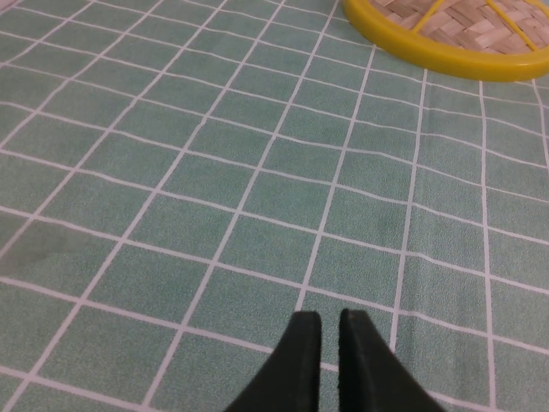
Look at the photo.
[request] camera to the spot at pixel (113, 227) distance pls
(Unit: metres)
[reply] 0.279 metres
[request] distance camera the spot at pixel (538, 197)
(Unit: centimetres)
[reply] 33.0 centimetres
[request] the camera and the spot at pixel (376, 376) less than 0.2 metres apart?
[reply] yes
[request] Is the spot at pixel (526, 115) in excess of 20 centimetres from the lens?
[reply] yes
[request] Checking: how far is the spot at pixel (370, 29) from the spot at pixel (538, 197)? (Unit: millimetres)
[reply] 212 millimetres
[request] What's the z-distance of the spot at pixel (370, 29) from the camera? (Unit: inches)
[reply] 17.8 inches
